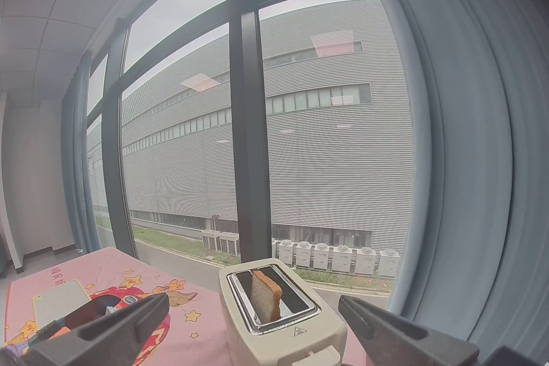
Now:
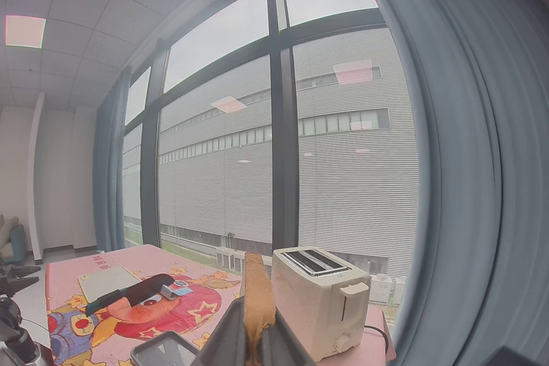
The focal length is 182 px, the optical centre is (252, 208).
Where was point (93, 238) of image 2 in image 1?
[71, 236]
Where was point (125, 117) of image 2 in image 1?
[87, 107]
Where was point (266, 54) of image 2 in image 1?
[225, 22]
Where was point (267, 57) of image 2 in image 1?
[226, 25]
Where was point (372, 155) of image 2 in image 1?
[355, 133]
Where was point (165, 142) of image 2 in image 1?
[126, 129]
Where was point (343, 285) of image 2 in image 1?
[299, 357]
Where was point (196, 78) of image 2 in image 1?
[153, 55]
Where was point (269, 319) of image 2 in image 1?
moved
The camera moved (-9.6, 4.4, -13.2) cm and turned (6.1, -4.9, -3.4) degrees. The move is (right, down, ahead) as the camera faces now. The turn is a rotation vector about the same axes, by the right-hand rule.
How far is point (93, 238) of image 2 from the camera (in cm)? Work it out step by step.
Same point in image 1: (71, 236)
Lens distortion: too large to triangulate
Estimated depth ≈ 274.7 cm
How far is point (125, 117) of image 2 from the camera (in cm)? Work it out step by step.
Same point in image 1: (87, 107)
Lens distortion: too large to triangulate
Estimated depth ≈ 196.8 cm
